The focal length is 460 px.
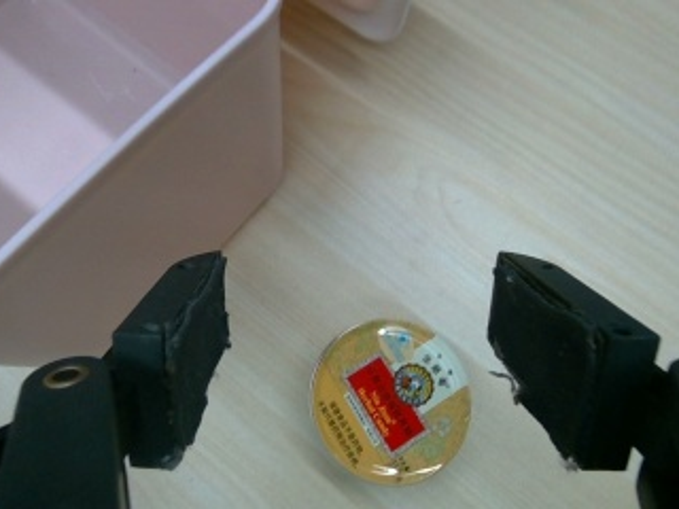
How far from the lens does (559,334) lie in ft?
0.259

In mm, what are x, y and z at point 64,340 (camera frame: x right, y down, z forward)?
(-93, 29, 151)

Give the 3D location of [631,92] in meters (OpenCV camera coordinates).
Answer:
(0.175, -0.098, 0.284)

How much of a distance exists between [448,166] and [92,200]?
19.4 cm

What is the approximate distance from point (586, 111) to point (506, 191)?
0.076 meters

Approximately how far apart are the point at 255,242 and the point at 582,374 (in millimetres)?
186

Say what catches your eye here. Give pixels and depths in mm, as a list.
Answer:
- tin (389, 401): 199 mm

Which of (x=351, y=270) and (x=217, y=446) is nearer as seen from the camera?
(x=217, y=446)

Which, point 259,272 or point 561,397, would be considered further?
point 259,272

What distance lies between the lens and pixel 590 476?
221 millimetres

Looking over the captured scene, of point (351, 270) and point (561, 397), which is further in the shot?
point (351, 270)

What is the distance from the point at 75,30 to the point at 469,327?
28.2 cm

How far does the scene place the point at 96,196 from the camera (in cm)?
11.5

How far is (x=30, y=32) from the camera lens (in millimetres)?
263

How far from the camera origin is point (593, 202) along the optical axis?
261 mm

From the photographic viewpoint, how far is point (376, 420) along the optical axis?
19.7cm

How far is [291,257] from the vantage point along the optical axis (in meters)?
0.238

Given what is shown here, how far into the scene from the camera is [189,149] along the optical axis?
0.458 ft
